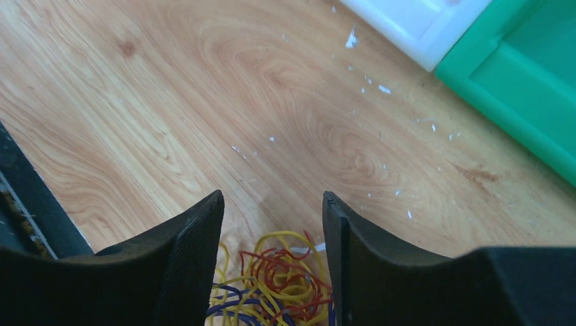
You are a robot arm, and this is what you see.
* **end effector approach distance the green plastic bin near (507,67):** 3.8 cm
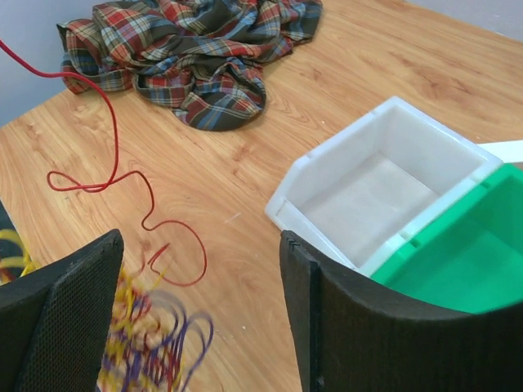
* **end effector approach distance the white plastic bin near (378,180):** 19.5 cm
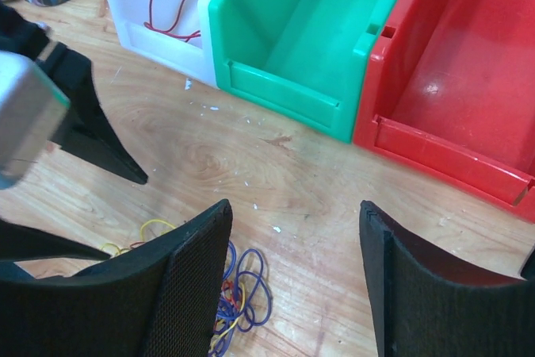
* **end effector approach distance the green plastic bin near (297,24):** 20.8 cm
